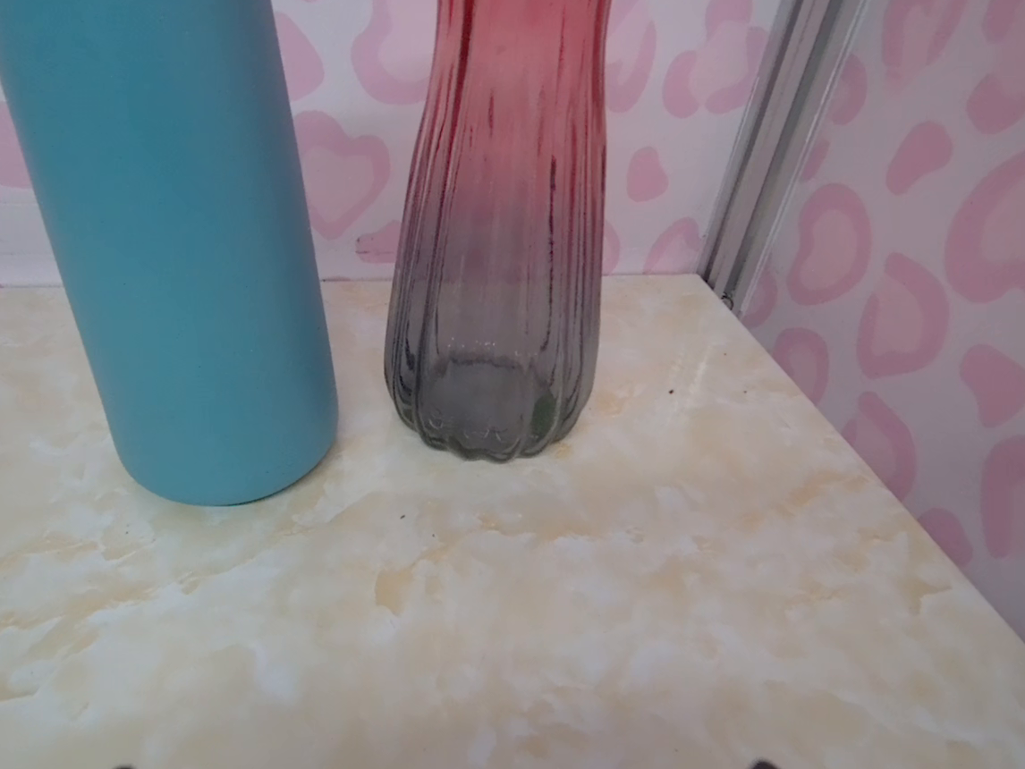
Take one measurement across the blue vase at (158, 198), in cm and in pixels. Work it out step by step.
True size ≈ 8.5 cm
Endpoints: (43, 221), (300, 171)
Size in the image = √((300 - 43)² + (221 - 171)²) = 262 px
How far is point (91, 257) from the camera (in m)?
0.197
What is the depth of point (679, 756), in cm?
19.4
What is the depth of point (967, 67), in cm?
30.2
